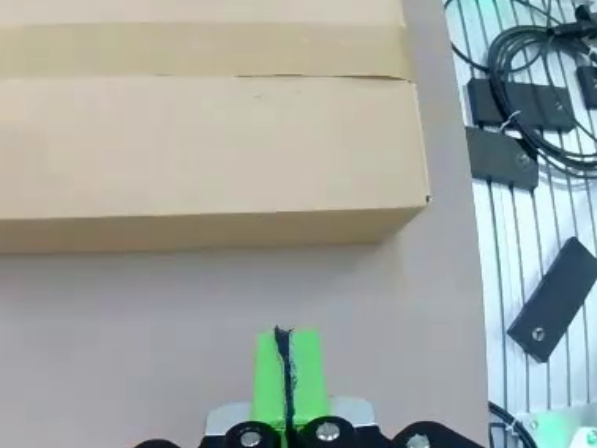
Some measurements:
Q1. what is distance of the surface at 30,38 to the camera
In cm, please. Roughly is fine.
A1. 38

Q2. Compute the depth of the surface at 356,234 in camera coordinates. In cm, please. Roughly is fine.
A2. 44

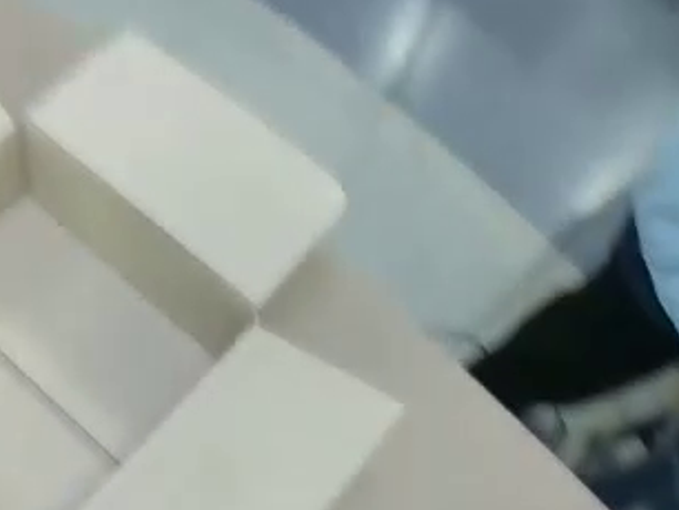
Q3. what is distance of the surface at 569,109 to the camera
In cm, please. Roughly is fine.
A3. 231

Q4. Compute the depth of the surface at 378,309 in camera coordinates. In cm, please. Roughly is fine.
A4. 72

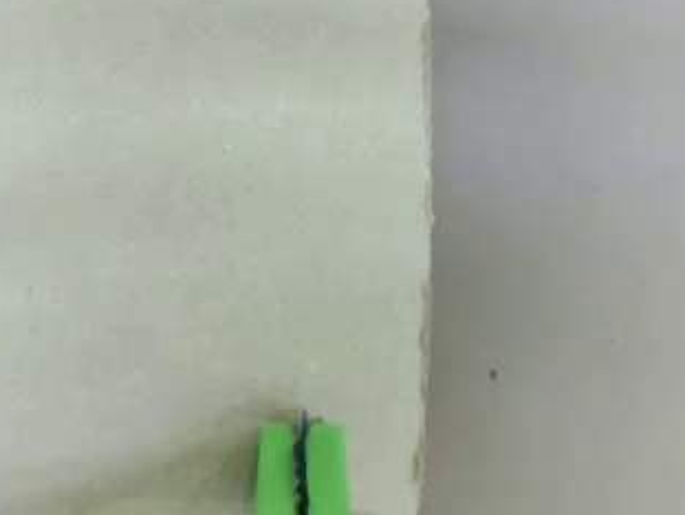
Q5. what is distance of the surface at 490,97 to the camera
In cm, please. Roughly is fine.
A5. 21

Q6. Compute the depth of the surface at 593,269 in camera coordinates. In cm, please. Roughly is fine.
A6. 22

